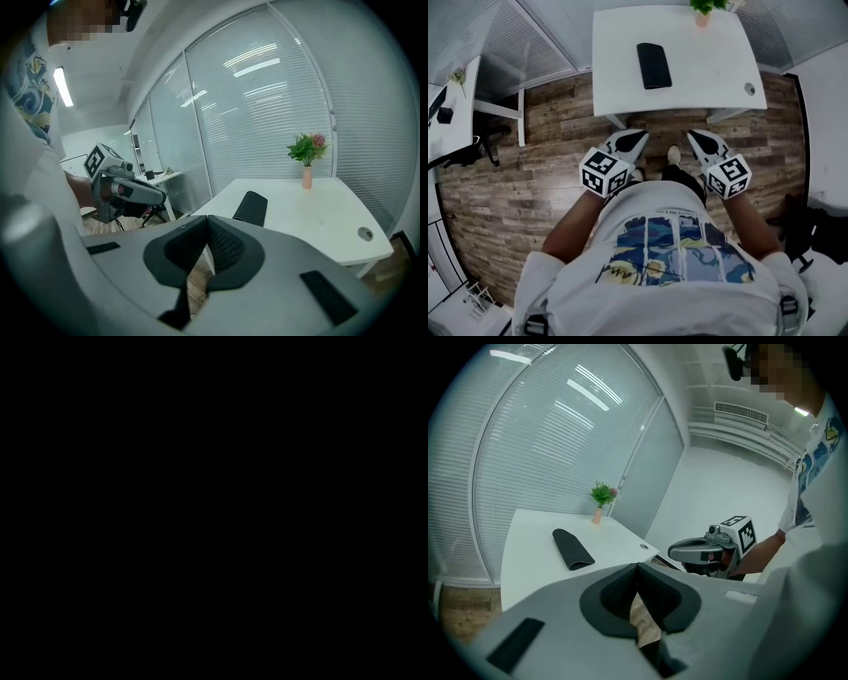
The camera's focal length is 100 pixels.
Q: At what distance from the camera does the mat near 251,207 appear in metres?
A: 0.428m
Q: How far is the surface at 295,163 from where the picture was taken in metres?
A: 0.604m
Q: What is the distance between the camera and the surface at 290,179 in metres?
A: 0.635m
Q: Depth comparison between the surface at 154,170 and the surface at 140,147: which is farther?
A: the surface at 140,147
Q: camera to the surface at 286,118 longer than camera to the surface at 270,208? Return a boolean.
A: true
Q: Range to the surface at 135,224 in metres?
A: 1.556m
Q: Length of the straight line joining the surface at 135,224 and the mat near 251,207 in metres?
A: 2.271m
